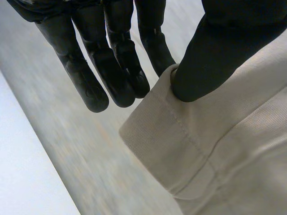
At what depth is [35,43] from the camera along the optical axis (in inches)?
31.44

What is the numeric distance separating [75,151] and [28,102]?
30.5cm

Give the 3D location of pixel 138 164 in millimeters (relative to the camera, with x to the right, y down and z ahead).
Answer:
(-20, 199, 634)

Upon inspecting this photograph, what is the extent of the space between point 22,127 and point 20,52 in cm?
36.4

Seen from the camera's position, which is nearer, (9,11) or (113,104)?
(113,104)

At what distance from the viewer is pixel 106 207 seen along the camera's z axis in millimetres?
612

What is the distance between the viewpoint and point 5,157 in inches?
21.86

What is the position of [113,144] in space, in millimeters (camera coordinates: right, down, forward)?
(-114, 132, 662)

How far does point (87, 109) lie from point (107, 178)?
27.5 cm

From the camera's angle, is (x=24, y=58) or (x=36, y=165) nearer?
(x=36, y=165)

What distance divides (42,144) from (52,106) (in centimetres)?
15.7

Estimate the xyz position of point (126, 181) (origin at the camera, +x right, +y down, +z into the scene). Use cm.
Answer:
(-6.1, 25.9, 62.6)

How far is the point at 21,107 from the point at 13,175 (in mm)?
308

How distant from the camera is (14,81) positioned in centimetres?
76.7

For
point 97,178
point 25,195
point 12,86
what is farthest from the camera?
point 12,86

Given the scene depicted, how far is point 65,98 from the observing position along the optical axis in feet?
2.376

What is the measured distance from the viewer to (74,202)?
0.634m

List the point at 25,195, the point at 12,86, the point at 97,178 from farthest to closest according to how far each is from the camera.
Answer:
the point at 12,86 > the point at 97,178 > the point at 25,195

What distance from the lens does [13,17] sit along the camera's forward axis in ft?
2.768

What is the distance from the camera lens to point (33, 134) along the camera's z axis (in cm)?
69.3

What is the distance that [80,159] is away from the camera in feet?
2.169

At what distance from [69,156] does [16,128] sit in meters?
0.224

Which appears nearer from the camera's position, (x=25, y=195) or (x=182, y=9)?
(x=25, y=195)
